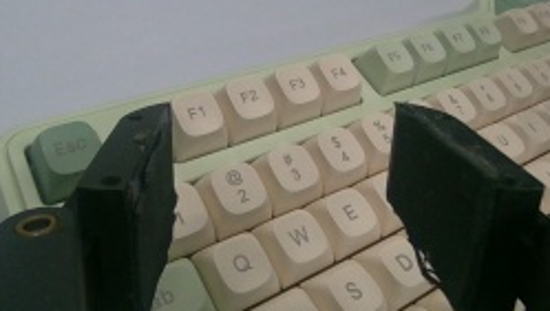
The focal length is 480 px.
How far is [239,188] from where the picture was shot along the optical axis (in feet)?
0.416

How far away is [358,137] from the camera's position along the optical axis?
15.2 centimetres

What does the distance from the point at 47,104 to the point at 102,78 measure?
0.98 inches

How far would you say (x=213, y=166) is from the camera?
0.136 metres

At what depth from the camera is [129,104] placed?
132 millimetres

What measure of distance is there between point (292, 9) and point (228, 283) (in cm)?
17.5

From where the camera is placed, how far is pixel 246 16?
236 mm

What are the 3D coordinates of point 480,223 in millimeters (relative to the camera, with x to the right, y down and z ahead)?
(30, 10, 74)

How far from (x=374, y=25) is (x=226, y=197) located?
0.173 metres

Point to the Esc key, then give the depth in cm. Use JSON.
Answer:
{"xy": [62, 155], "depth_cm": 11.4}

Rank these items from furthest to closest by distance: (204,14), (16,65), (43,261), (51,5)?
(204,14), (51,5), (16,65), (43,261)

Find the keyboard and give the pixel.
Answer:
(458, 104)

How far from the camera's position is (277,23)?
23.9 cm

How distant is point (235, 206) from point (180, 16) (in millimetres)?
132

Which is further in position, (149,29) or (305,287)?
(149,29)

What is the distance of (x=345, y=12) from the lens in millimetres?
262

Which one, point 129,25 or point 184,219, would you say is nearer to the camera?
point 184,219

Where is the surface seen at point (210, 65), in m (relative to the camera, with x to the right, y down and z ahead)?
(-0.028, -0.040, 0.207)

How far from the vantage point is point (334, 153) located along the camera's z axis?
144 millimetres
